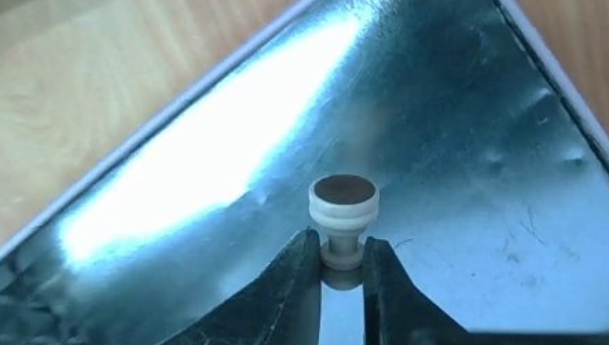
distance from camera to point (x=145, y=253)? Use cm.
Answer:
about 19.4 centimeters
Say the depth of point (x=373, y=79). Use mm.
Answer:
about 162 millimeters
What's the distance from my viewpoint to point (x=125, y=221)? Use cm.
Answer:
about 19.1 centimeters
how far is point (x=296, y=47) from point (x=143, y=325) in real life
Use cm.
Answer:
about 10.9 centimeters
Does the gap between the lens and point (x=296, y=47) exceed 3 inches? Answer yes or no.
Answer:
yes
